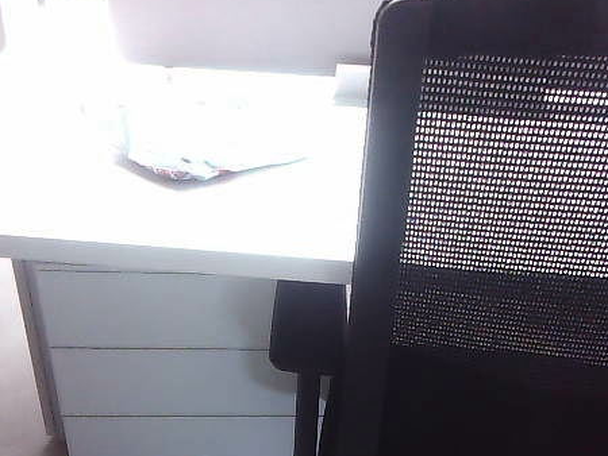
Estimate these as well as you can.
Q1. Where along the depth axis is the crumpled packet at (199,159), counting from the camera?
A1. The crumpled packet at (199,159) lies at roughly 71.1 cm from the camera.

Q2. I'd like the distance from the camera to pixel (565,131).
A2. Pixel (565,131) sits 38.2 cm from the camera.

Q3. What is the true 3D distance from the crumpled packet at (199,159) to pixel (265,410)?
A3. Going straight from the crumpled packet at (199,159) to pixel (265,410) covers 46.4 cm.

Q4. Between pixel (173,23) and pixel (2,219), what's the distance?
A4. The segment joining pixel (173,23) and pixel (2,219) has a length of 70.6 cm.

Q5. depth from camera for pixel (47,57)
A5. In this image, the depth of pixel (47,57) is roughly 140.2 cm.

Q6. Judge whether pixel (265,410) lies more than 60 cm away from the camera.
A6. yes

